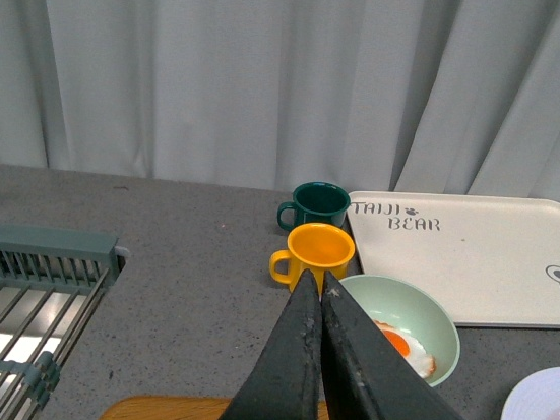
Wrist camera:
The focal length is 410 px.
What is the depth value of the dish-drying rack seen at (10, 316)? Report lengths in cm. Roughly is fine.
49 cm

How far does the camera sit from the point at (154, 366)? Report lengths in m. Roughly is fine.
0.39 m

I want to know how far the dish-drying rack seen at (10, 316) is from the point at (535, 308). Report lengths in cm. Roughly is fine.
64 cm

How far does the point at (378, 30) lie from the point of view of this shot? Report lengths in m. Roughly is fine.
0.53 m

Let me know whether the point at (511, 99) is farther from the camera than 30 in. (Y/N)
N

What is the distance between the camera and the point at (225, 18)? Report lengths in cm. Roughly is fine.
54 cm

